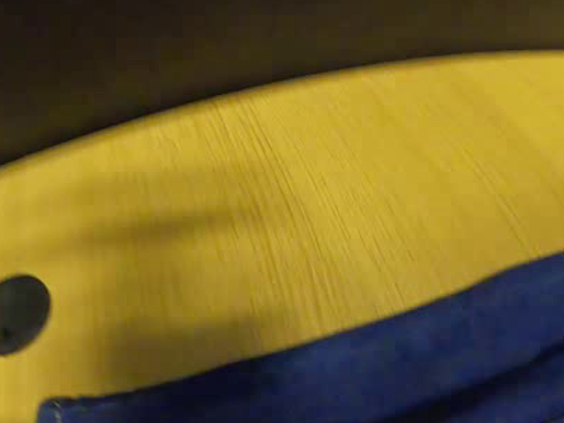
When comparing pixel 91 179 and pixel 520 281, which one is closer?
pixel 520 281

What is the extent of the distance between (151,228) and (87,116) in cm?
9.4

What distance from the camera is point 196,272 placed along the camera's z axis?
0.222 meters

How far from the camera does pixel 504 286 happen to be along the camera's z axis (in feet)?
0.659

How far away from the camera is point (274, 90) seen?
11.96 inches

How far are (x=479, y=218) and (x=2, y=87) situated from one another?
0.264 meters

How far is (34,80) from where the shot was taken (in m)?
0.204

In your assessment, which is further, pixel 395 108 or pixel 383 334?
pixel 395 108

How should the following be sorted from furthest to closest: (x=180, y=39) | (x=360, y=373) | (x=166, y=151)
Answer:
(x=166, y=151) > (x=180, y=39) > (x=360, y=373)

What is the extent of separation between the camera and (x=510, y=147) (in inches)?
10.43

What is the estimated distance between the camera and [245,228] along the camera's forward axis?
0.238 meters

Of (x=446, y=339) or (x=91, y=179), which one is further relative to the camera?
(x=91, y=179)

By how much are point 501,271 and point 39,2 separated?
0.254m

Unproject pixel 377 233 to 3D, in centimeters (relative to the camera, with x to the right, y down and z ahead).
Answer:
(5.0, 1.1, 23.1)

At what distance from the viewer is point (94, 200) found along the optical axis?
0.257m

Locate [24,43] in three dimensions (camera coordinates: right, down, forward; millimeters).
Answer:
(-112, -96, 176)

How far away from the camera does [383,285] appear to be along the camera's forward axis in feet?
0.696

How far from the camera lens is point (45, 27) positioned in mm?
172

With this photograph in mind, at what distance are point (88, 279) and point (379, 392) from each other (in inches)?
6.31

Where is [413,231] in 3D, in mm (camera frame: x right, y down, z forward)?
(70, 9, 230)

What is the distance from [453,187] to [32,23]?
23.2 centimetres

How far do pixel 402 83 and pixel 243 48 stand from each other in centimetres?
12.1

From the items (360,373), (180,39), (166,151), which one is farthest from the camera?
(166,151)
